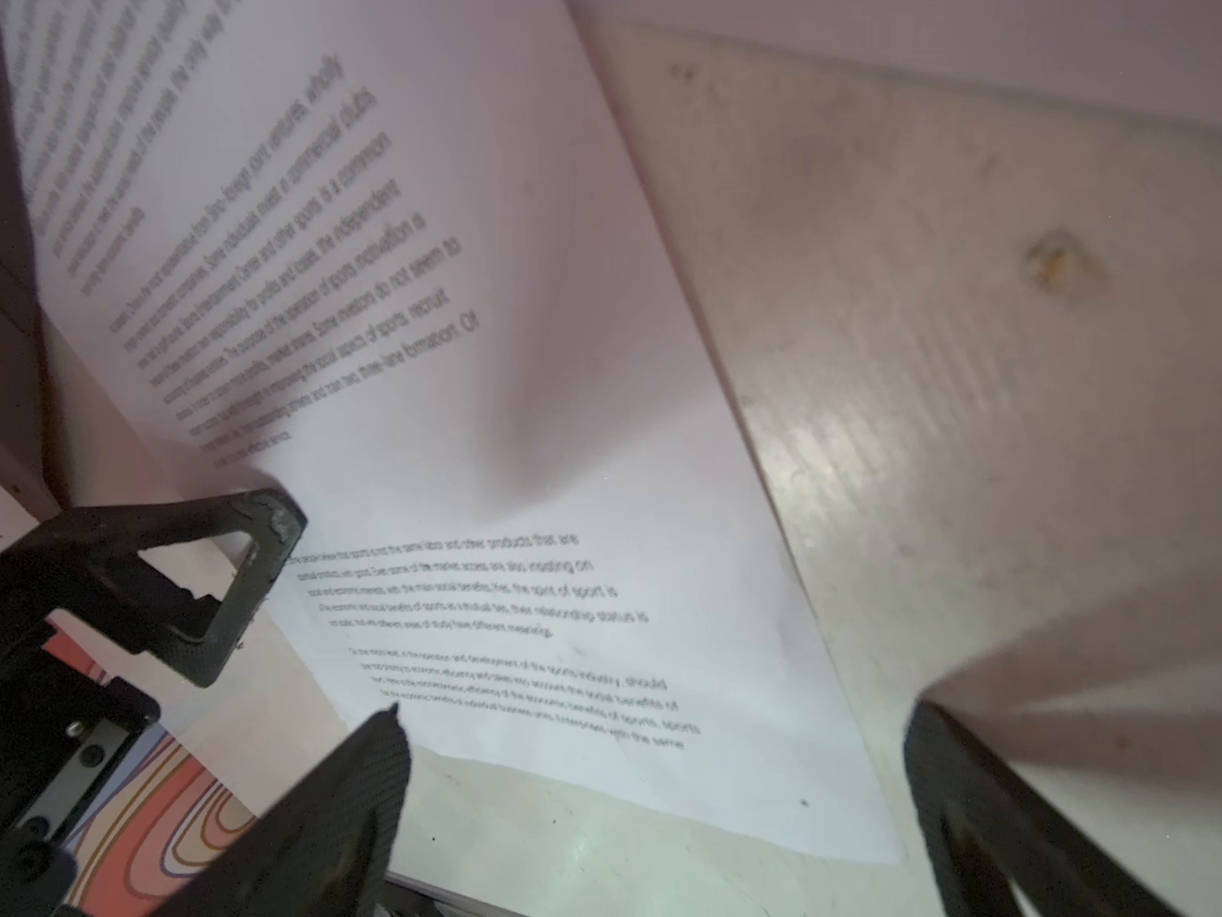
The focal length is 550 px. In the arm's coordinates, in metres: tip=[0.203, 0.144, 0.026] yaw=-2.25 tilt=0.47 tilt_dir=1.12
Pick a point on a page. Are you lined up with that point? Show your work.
Page: at (359, 278)
Spot straight below the gripper: (695, 641)
Error right in the picture ≈ -0.067 m
Error up in the picture ≈ 0.061 m
Picture right, in the arm's axes = (cos(yaw), sin(yaw)) = (cos(-2.25), sin(-2.25)) = (-0.628, -0.778)
Picture up, in the arm's axes = (-sin(yaw), cos(yaw)) = (0.778, -0.628)
Move = error right × picture right + error up × picture up = -0.067 × (-0.628, -0.778) + 0.061 × (0.778, -0.628) = (0.090, 0.014) m
Target = tip + move = (0.203, 0.144) + (0.090, 0.014) = (0.293, 0.158) m
Distance to move = √(0.090² + 0.014²) = 0.091 m
Lined up (within 0.02 m)? 0.091 ≥ 0.02, so no
